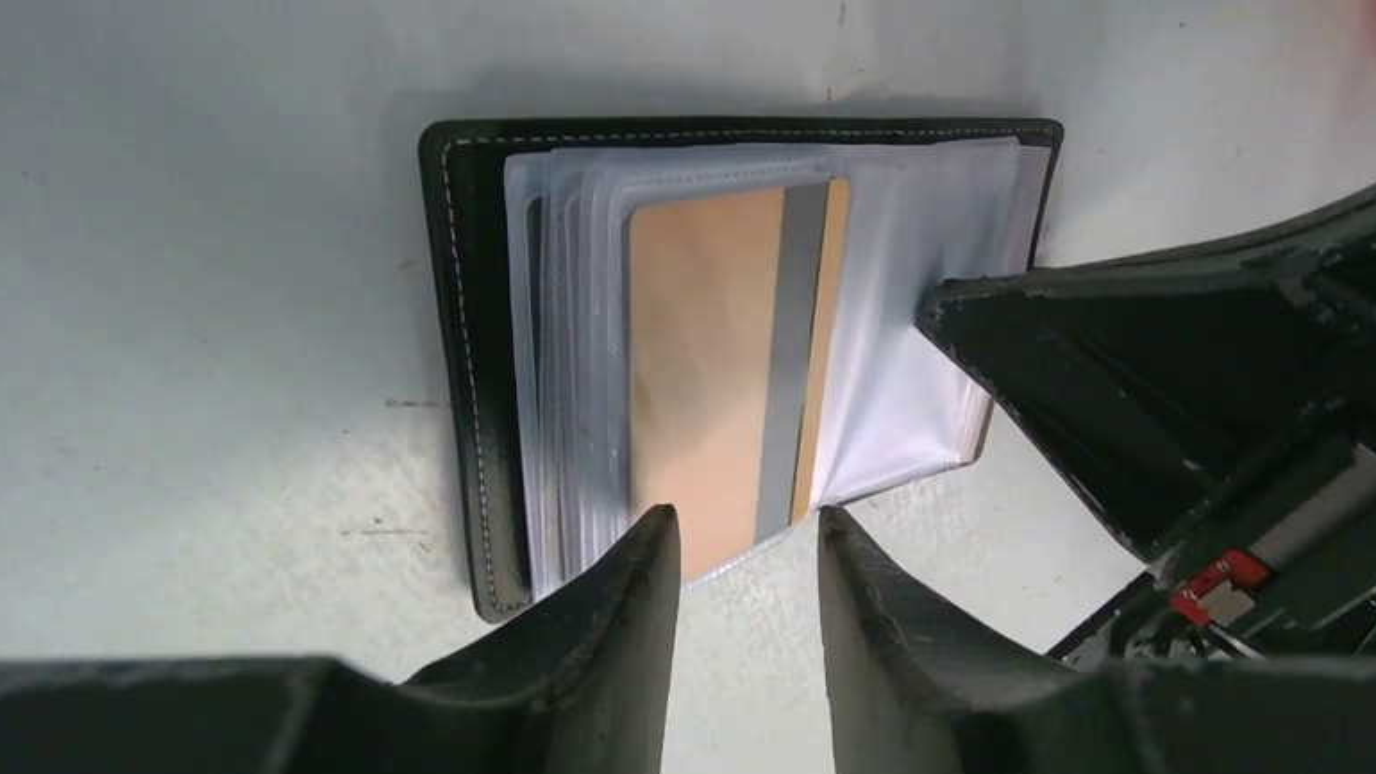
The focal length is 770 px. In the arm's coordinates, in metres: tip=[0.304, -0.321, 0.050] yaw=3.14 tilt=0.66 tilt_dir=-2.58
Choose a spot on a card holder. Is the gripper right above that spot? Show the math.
Card holder: pixel (469, 147)
Going straight down, the gripper lands at: (700, 479)
Offset right in the picture ≈ -0.031 m
Offset up in the picture ≈ 0.068 m
Picture right, in the arm's axes = (cos(yaw), sin(yaw)) = (cos(3.14), sin(3.14)) = (-1.000, 0.002)
Picture up, in the arm's axes = (-sin(yaw), cos(yaw)) = (-0.002, -1.000)
Move = offset right × picture right + offset up × picture up = -0.031 × (-1.000, 0.002) + 0.068 × (-0.002, -1.000) = (0.031, -0.068) m
Target = tip + move = (0.304, -0.321) + (0.031, -0.068) = (0.335, -0.389) m
Distance to move = √(0.031² + (-0.068)²) = 0.075 m
Lined up (within 0.02 m)? 0.075 ≥ 0.02, so no
